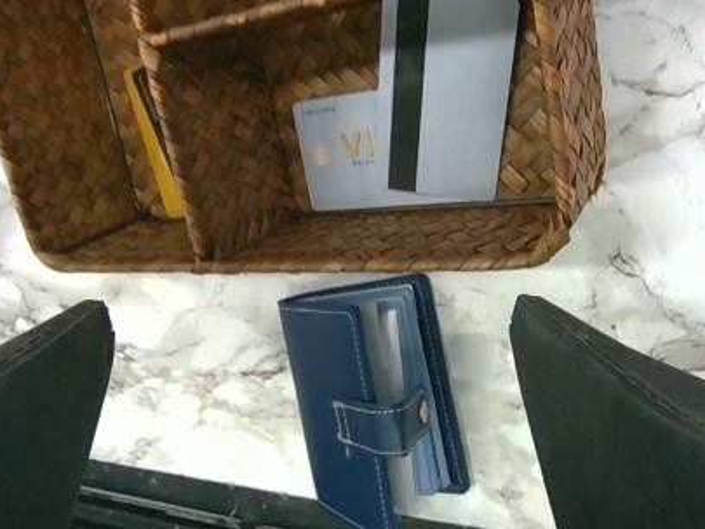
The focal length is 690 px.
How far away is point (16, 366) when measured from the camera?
104 mm

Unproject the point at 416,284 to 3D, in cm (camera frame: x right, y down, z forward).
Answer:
(2.9, 0.9, 31.3)

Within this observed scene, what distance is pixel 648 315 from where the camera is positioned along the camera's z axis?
276 millimetres

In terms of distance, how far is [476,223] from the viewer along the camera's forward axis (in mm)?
276

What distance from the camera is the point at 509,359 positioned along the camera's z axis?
0.306 m

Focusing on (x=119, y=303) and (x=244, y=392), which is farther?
(x=119, y=303)

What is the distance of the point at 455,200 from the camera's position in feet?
0.992

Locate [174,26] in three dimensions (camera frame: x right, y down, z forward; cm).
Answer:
(-7.1, -9.6, 26.8)

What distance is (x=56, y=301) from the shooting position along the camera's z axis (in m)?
0.450

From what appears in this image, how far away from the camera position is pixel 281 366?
36.8 cm

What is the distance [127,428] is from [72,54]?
0.754ft

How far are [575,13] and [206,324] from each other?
258 millimetres

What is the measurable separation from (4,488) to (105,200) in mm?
293

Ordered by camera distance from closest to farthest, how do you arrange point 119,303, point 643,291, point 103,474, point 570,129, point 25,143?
point 570,129 → point 643,291 → point 25,143 → point 119,303 → point 103,474

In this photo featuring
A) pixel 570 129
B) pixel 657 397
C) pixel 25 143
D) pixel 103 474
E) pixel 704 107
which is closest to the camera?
pixel 657 397

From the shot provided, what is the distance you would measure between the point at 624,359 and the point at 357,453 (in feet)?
0.696

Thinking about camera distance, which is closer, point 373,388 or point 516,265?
point 516,265

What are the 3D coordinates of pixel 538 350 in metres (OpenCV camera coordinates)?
(0.035, 0.016, 0.131)

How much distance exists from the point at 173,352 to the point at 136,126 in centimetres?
13.3

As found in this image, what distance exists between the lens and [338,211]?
13.12 inches

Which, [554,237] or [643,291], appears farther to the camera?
[643,291]

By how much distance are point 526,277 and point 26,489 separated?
229 millimetres

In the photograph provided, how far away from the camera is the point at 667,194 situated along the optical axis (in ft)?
0.871
